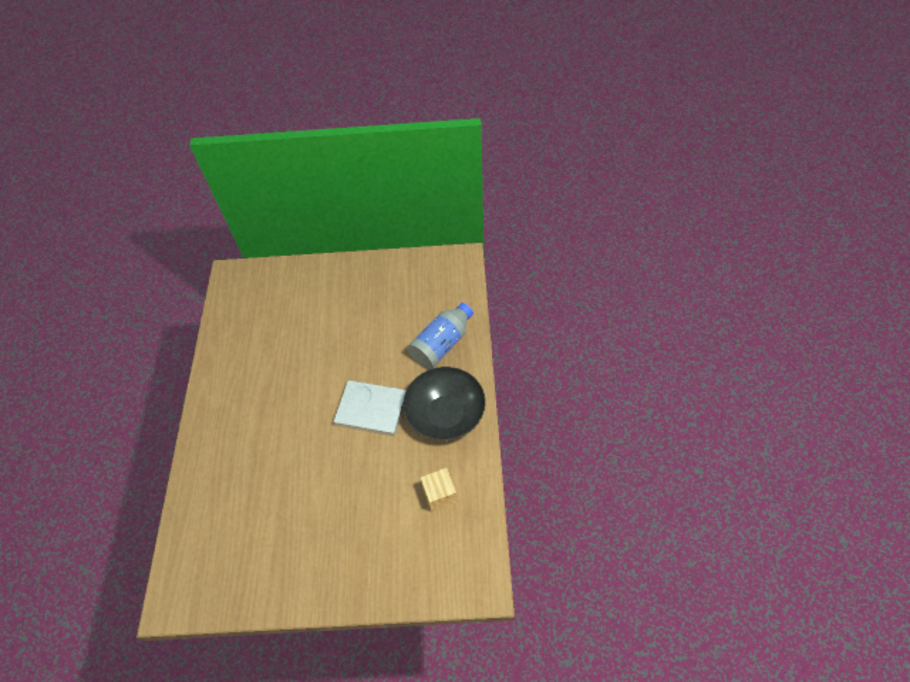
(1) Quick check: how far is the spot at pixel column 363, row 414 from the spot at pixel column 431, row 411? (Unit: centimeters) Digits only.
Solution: 11.4
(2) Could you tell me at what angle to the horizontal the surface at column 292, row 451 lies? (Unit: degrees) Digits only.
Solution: 0
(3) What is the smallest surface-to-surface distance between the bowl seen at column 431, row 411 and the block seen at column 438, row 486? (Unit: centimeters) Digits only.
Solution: 5.0
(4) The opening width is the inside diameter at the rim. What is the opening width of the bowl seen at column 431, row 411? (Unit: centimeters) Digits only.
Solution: 13.3
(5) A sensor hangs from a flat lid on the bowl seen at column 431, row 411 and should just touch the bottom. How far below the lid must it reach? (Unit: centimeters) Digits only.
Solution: 3.4
